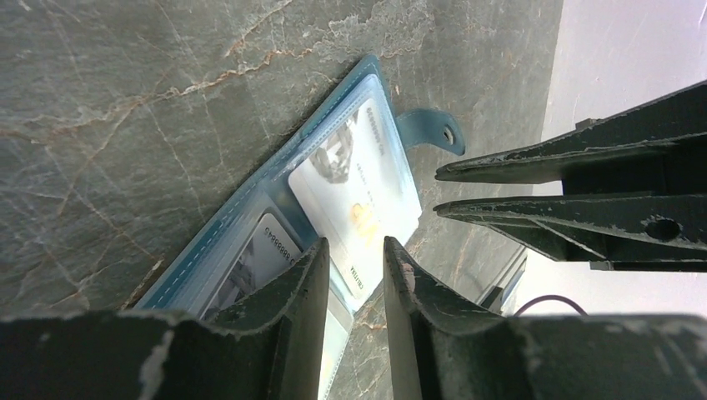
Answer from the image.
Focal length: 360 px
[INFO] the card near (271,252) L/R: left
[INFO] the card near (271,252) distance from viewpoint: 0.122 metres
